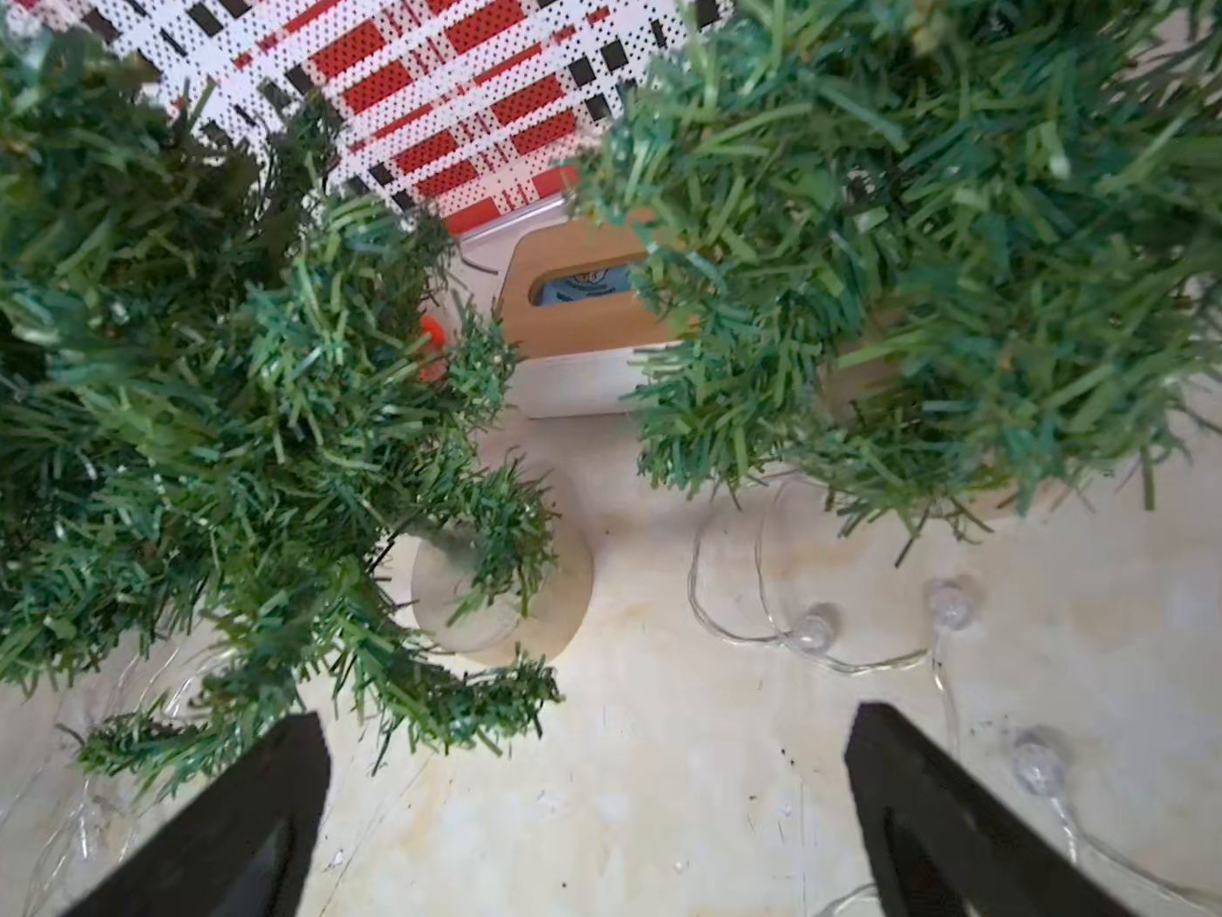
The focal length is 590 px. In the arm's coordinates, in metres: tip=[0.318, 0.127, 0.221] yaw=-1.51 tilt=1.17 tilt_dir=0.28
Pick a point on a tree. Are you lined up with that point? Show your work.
Tree: at (179, 427)
Going straight down, the gripper lands at: (811, 853)
Offset right in the image: about -0.088 m
Offset up in the image: about 0.066 m
Image right, in the arm's axes = (cos(yaw), sin(yaw)) = (cos(-1.51), sin(-1.51)) = (0.061, -0.998)
Image up, in the arm's axes = (-sin(yaw), cos(yaw)) = (0.998, 0.061)
Move = offset right * image right + offset up * image up = -0.088 * (0.061, -0.998) + 0.066 * (0.998, 0.061) = (0.061, 0.092) m
Target = tip + move = (0.318, 0.127) + (0.061, 0.092) = (0.379, 0.219) m
Length of the move = sqrt(0.061^2 + 0.092^2) = 0.110 m
Lined up (within 0.02 m)? 0.110 >= 0.02, so no
